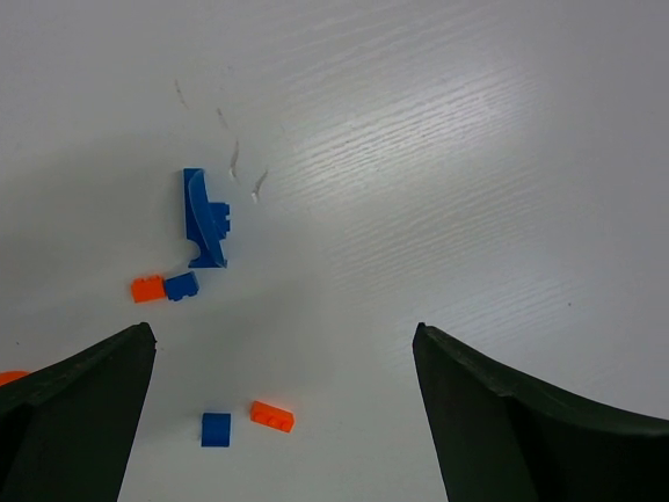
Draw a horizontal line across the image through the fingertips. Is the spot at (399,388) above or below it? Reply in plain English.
The spot at (399,388) appears below the fingertips in the image.
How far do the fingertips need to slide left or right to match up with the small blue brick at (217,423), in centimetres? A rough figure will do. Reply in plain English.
Estimate: 4 cm to the left.
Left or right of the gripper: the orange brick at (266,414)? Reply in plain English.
My answer: left.
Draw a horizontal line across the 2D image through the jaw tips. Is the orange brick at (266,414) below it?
Yes.
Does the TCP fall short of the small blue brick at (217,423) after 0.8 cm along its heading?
yes
